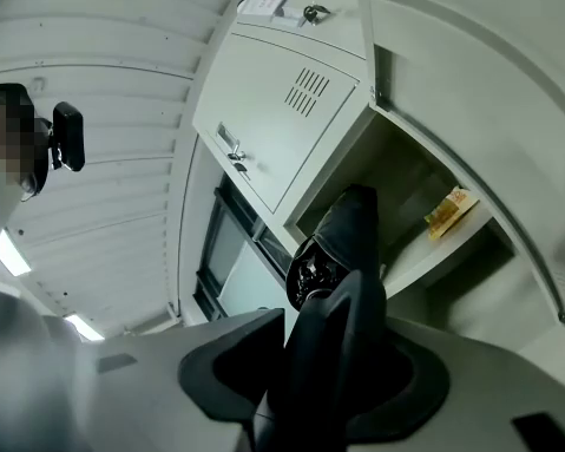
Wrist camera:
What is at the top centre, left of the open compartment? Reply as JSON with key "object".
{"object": "locker door"}
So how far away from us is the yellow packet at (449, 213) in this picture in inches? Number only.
8.5
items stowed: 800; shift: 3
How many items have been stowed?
800 items
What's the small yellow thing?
a packet
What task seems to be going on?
A dark object is being put into or taken out of a locker.
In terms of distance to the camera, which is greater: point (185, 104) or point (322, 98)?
point (185, 104)
